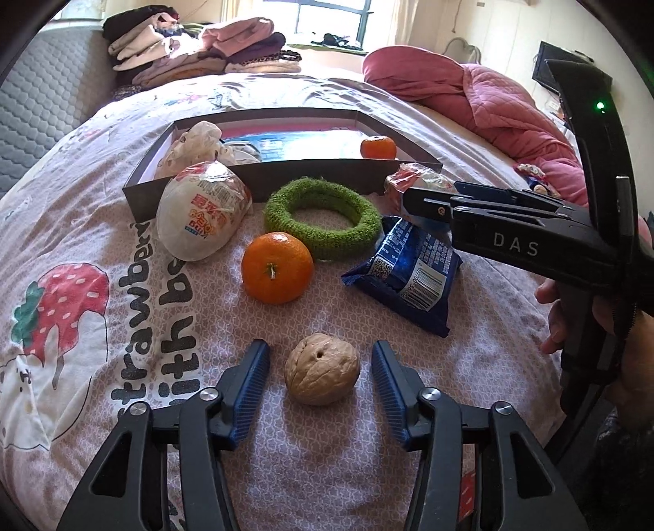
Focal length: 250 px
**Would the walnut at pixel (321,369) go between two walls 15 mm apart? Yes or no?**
no

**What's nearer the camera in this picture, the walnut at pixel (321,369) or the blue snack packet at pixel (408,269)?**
the walnut

